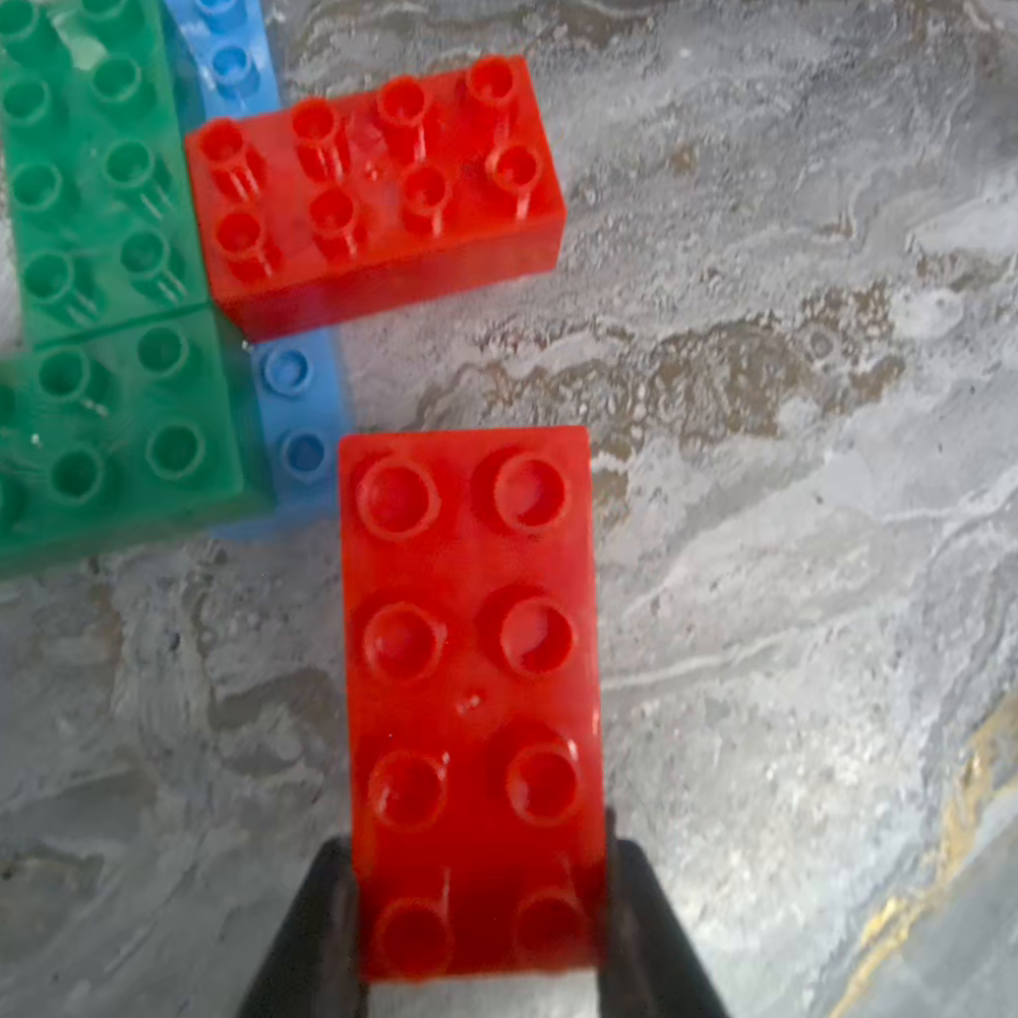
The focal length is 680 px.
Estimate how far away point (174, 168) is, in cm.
11.8
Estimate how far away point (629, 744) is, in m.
0.14
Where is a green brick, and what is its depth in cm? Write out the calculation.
Location: (99, 113)
Edge pixels: (5, 169), (182, 147)
Size in pixels = √((182 - 5)² + (169 - 147)²) = 178 px
Actual size ≈ 3.0 cm
Depth = focal length · actual size / size in pixels = 680 · 3.0 / 178 = 11.5 cm
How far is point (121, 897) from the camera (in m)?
0.14
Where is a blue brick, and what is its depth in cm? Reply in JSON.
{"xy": [234, 83], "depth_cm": 14.0}
